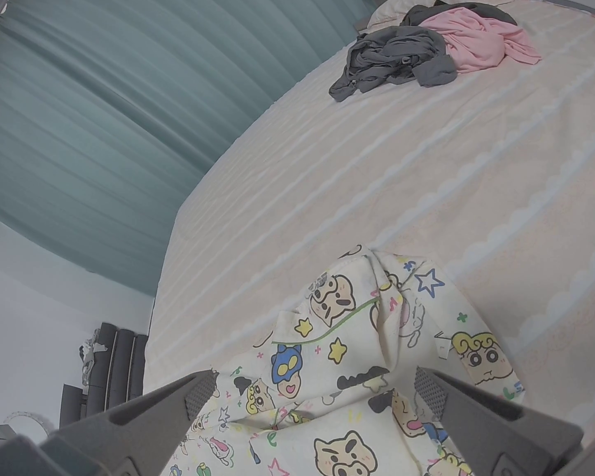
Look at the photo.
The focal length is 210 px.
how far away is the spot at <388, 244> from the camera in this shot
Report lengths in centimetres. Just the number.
21.4
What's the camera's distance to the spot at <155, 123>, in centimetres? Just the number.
118.2
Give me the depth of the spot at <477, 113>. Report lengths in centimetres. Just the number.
21.3
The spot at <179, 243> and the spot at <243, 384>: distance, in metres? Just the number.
0.772
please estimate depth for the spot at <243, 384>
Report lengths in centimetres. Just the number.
21.5
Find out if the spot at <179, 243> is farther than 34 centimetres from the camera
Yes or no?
Yes.
